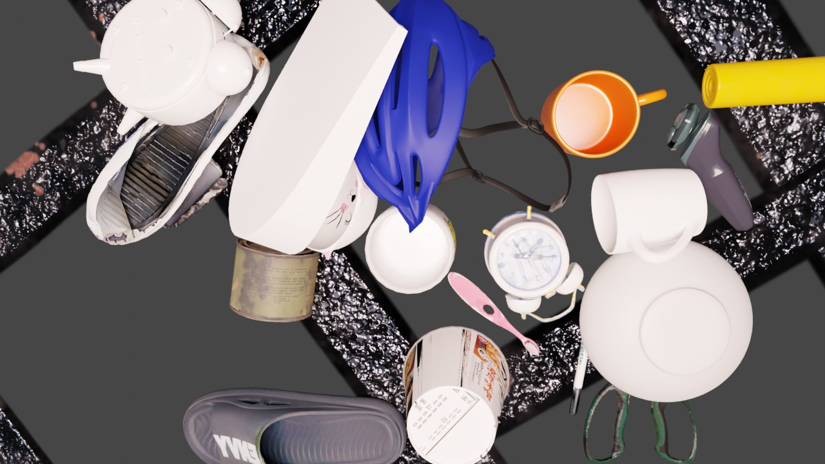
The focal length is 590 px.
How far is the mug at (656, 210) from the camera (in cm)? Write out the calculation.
Endpoints: (591, 214), (707, 214)
Actual span ≈ 11.4 cm
Apparent span = 707 − 591 = 116 px
Depth = focal length × actual span / apparent span = 590 × 11.4 / 116 = 58.0 cm
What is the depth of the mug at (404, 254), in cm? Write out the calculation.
Endpoints: (364, 249), (456, 249)
Actual span ≈ 9.7 cm
Apparent span = 456 − 364 = 92 px
Depth = focal length × actual span / apparent span = 590 × 9.7 / 92 = 62.2 cm
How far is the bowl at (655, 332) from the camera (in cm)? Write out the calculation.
Endpoints: (579, 322), (753, 322)
Actual span ≈ 17.8 cm
Apparent span = 753 − 579 = 174 px
Depth = focal length × actual span / apparent span = 590 × 17.8 / 174 = 60.4 cm
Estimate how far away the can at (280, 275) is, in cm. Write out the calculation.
Endpoints: (232, 277), (315, 288)
Actual span ≈ 9.0 cm
Apparent span = √((315 − 232)² + (288 − 277)²) = 84 px
Depth = focal length × actual span / apparent span = 590 × 9.0 / 84 = 63.2 cm
